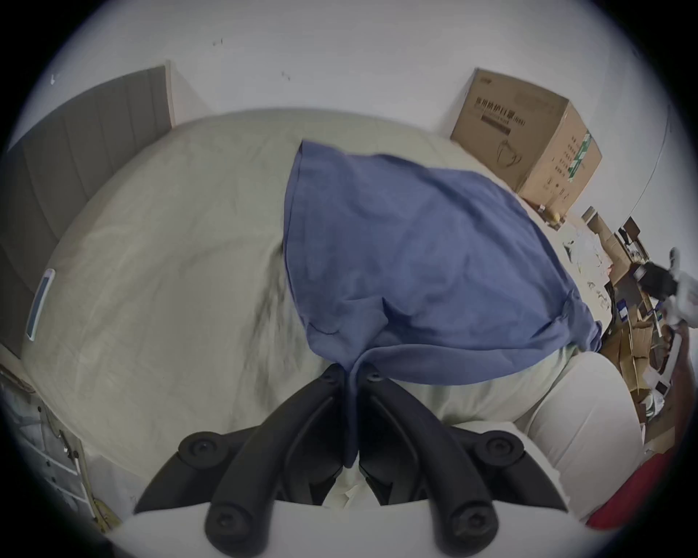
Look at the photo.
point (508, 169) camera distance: 610 millimetres
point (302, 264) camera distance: 204 millimetres
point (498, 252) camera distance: 286 millimetres
